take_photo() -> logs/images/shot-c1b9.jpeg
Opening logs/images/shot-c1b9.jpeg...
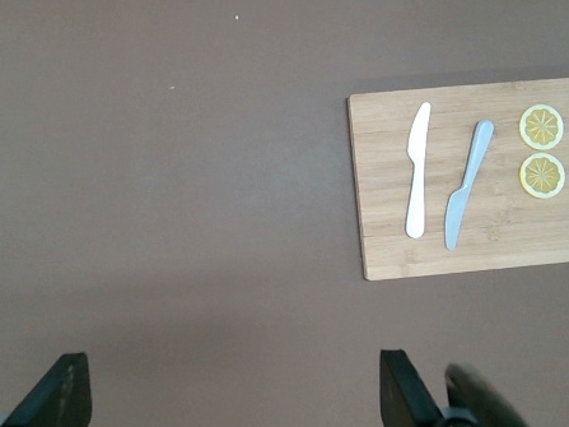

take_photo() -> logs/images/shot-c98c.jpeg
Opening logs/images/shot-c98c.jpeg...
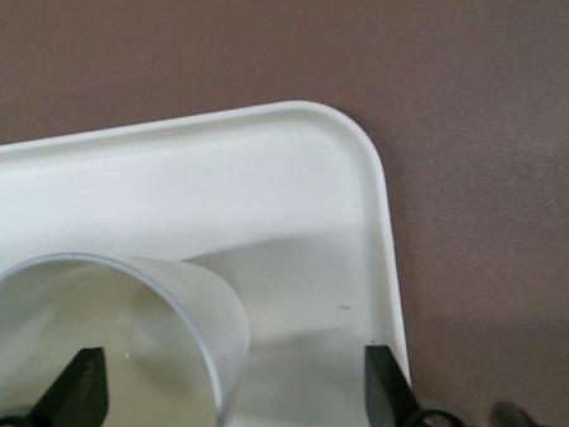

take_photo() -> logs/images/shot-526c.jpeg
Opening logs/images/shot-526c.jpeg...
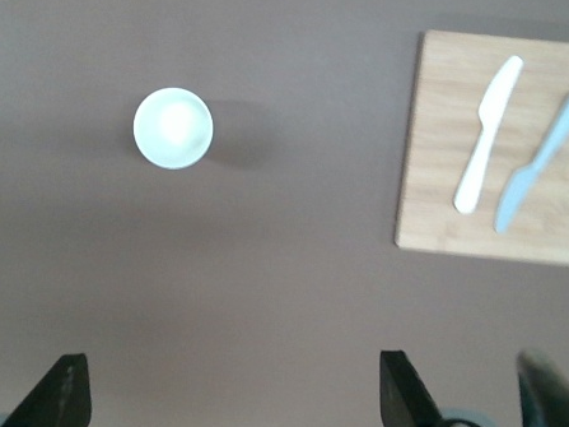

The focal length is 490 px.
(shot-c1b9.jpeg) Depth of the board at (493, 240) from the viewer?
64.2 cm

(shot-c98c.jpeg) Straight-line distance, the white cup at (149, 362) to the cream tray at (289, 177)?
9.4 cm

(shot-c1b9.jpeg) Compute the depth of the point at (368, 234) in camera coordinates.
63.3 cm

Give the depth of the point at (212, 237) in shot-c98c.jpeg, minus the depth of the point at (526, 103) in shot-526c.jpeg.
-32.9 cm

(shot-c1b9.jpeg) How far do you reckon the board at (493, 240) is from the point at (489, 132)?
13.9 cm

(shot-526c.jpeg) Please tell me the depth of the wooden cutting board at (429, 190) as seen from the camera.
54.8 cm

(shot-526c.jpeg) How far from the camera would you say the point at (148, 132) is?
50.7 cm

